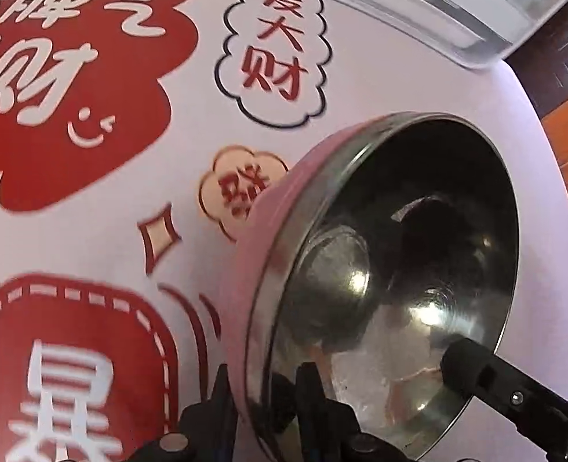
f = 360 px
(1) Locate the bowl with one point.
Solution: (386, 292)
(2) Locate the table and estimate the distance from the camera (mm).
Solution: (147, 65), 195mm
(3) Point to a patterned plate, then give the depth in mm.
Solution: I can't answer that: there isn't a patterned plate in the photo.
